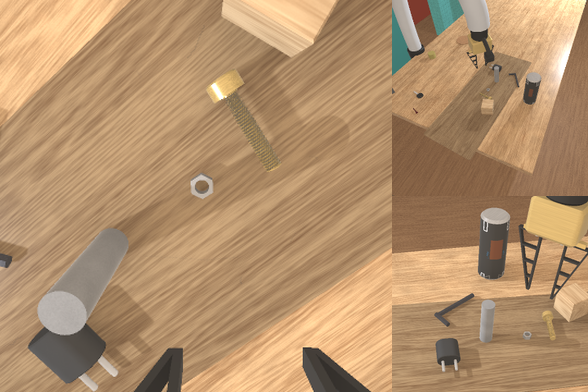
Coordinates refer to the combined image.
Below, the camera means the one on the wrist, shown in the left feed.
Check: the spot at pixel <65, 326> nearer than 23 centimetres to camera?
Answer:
yep
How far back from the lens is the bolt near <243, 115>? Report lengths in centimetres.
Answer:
about 18 centimetres
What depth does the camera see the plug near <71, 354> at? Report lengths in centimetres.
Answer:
about 21 centimetres
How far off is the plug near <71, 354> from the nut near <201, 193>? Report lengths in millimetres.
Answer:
about 129 millimetres
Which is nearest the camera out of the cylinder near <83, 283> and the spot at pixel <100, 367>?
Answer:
the cylinder near <83, 283>
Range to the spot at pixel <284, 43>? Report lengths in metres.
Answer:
about 0.17 metres
